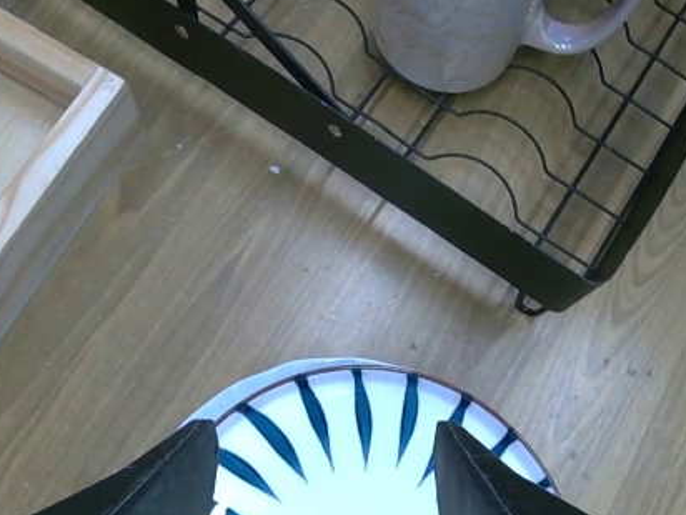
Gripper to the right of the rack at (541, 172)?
No
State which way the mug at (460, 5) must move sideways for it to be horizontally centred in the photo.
Left
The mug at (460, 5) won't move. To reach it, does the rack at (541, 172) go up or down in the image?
Up
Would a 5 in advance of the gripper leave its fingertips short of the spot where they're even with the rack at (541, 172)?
Yes
